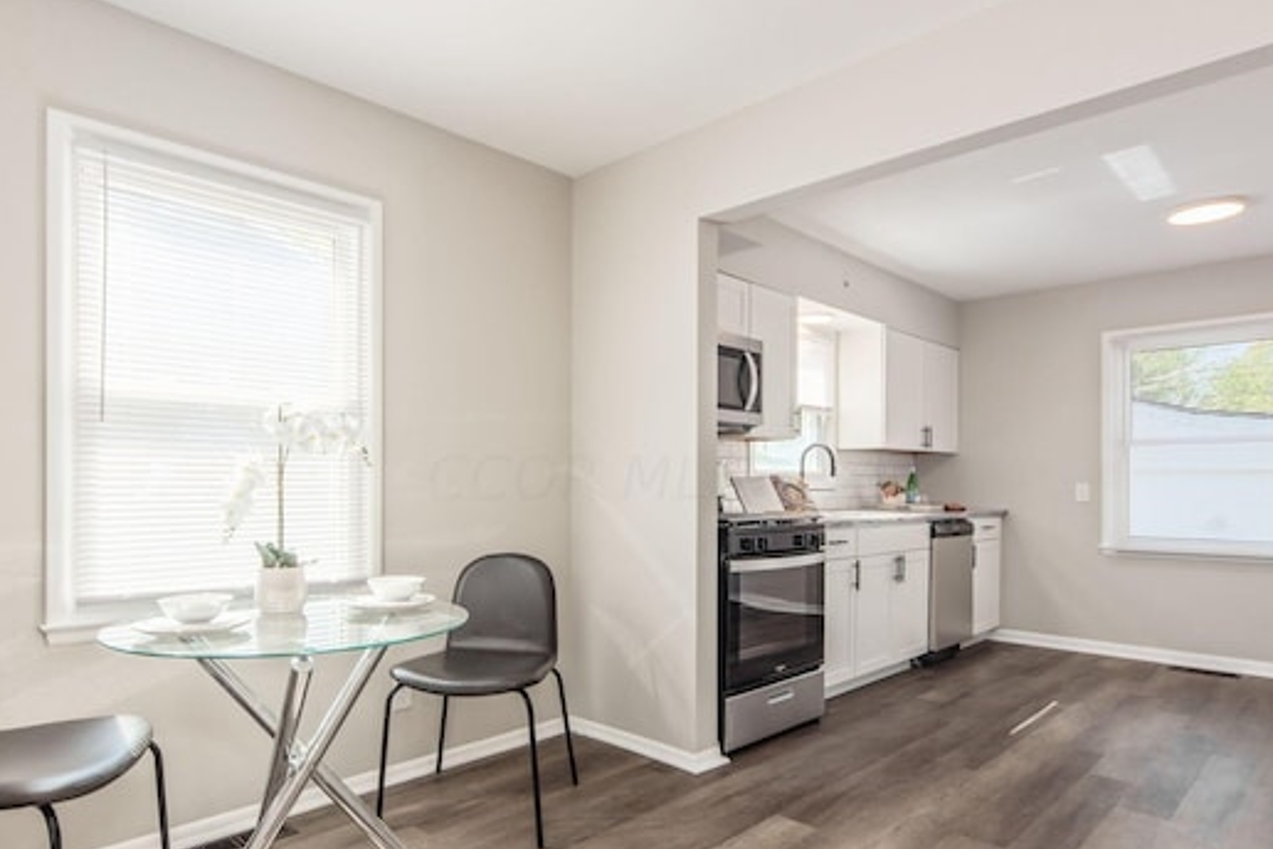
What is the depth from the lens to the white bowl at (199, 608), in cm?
202.9
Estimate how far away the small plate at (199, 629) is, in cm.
201.5
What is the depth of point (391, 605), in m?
2.33
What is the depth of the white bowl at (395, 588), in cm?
238.6
